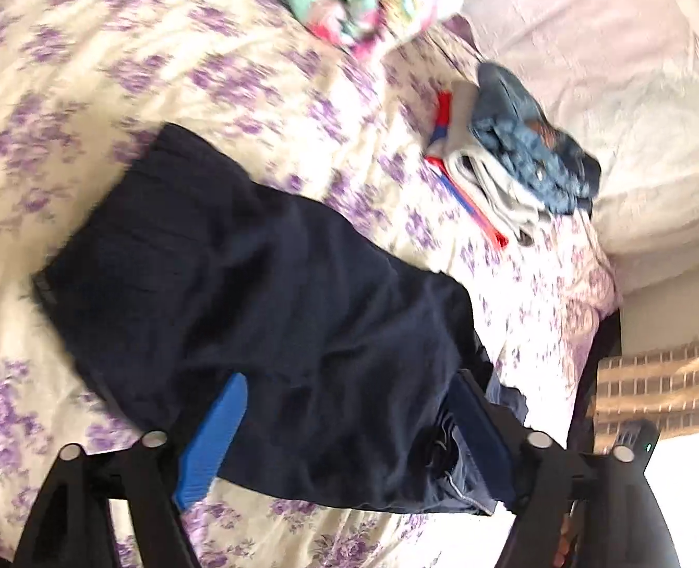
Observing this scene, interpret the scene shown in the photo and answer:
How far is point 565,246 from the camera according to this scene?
2.223 ft

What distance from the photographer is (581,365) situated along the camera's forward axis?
74.8 centimetres

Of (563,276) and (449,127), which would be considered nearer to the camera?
(449,127)

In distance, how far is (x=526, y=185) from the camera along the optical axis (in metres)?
0.352

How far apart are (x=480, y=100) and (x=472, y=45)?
41.4 cm

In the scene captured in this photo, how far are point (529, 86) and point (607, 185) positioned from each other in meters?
0.308

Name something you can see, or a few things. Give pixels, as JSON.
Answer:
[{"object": "dark navy fabric pants", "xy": [266, 305]}]

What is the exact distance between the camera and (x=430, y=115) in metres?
0.364

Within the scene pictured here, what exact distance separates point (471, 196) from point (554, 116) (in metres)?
0.433

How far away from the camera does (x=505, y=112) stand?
0.285 meters

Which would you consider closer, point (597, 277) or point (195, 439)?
point (195, 439)

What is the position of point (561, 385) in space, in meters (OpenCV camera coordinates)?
(0.595, 0.278, 0.721)

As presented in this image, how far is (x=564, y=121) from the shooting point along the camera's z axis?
0.528 m

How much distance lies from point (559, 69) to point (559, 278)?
525mm

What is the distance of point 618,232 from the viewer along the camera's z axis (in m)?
0.646

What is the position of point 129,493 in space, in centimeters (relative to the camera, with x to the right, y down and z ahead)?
(-4.9, 4.6, 4.7)

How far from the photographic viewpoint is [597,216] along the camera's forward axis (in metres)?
0.657

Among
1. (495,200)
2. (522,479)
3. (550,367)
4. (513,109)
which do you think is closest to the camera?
(522,479)
